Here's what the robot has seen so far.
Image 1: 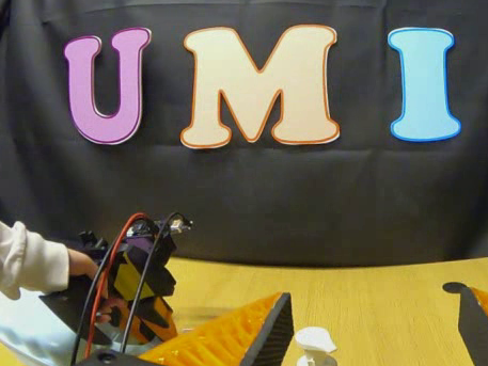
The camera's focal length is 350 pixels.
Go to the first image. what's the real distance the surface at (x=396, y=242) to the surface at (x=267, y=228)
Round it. Looks like 30cm.
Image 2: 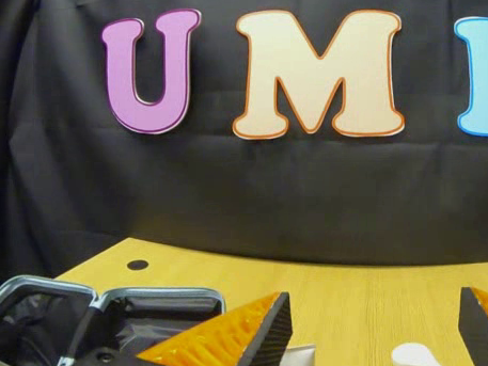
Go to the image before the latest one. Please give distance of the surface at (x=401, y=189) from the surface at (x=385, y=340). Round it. Straight line: 38cm.
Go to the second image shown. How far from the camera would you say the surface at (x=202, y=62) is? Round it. 71cm.
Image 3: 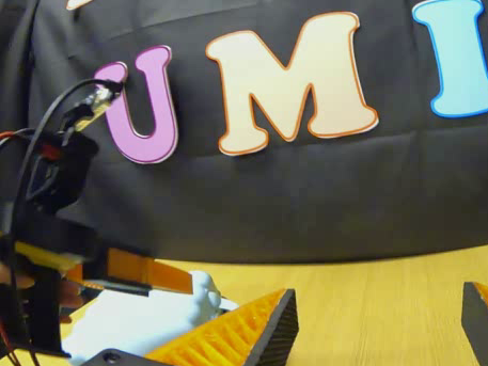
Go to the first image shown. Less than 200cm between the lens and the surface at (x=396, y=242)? Yes
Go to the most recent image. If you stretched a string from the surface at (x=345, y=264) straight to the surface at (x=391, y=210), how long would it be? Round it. My estimate is 18cm.
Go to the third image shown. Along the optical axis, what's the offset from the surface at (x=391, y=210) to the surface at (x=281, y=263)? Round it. 16cm.
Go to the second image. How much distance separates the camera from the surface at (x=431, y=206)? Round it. Close to 63cm.
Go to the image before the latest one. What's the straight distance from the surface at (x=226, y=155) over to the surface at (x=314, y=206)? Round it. About 23cm, straight-line.
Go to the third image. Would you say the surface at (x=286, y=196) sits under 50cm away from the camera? No
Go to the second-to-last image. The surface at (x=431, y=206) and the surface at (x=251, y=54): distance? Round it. Roughly 53cm in a straight line.
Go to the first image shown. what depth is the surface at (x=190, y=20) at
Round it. Roughly 74cm from the viewpoint.
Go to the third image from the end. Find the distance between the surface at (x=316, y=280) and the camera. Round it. Around 73cm.
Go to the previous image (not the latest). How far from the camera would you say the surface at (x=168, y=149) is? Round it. Close to 78cm.
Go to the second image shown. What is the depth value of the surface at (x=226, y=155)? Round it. Looks like 74cm.
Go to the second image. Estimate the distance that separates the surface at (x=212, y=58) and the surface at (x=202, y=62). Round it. Straight line: 3cm.
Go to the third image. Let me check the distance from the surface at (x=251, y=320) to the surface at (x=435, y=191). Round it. Estimated: 63cm.
